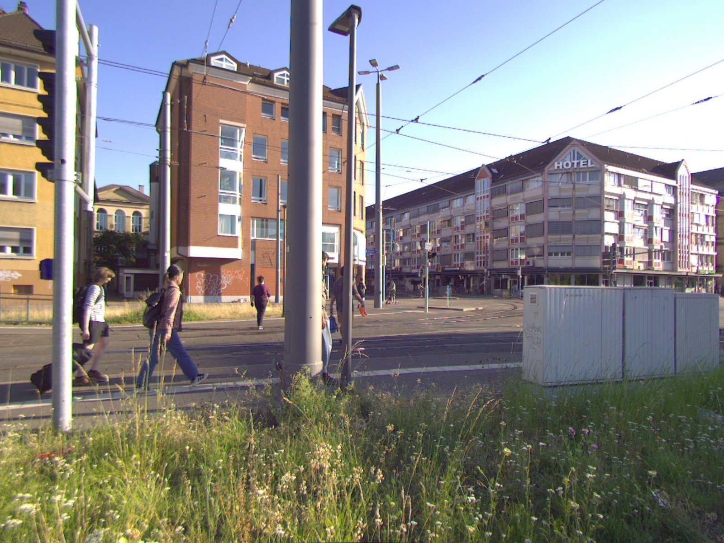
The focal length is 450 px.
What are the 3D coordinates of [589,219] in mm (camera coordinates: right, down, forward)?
(28809, -6324, 56637)

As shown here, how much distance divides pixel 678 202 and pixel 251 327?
73393 mm

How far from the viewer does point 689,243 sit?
68.1m

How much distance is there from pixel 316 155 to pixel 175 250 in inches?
1230

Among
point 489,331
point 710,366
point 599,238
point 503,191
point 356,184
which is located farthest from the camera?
point 503,191

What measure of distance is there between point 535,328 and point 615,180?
6281 centimetres

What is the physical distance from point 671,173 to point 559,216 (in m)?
21.9

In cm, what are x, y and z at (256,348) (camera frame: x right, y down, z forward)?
(-216, 152, 910)

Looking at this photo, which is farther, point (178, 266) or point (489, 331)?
point (178, 266)

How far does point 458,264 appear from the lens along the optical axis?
73815 mm

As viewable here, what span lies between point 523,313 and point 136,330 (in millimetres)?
4750

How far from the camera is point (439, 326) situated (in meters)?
14.1

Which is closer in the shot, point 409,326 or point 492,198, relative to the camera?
point 409,326

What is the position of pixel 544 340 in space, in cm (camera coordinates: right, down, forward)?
(205, 75, 500)

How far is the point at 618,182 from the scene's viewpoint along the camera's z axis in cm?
5851

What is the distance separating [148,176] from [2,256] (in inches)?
1964

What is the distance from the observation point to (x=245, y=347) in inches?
362

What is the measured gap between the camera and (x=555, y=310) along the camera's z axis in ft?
16.4

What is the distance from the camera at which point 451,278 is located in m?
77.0

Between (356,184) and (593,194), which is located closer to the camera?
(356,184)

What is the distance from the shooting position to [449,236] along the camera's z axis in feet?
253

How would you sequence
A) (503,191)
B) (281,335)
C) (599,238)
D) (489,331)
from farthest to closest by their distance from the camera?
(503,191) > (599,238) > (489,331) > (281,335)

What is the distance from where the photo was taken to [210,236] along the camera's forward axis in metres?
33.1
